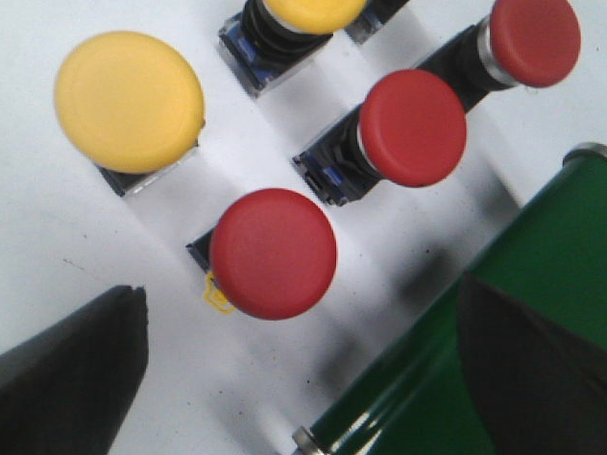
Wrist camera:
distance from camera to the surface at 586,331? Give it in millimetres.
around 178 millimetres
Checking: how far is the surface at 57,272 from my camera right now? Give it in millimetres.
around 189 millimetres
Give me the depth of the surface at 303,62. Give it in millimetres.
around 204 millimetres
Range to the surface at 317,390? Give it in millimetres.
around 220 millimetres
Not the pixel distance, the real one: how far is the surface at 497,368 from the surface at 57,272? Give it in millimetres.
around 164 millimetres
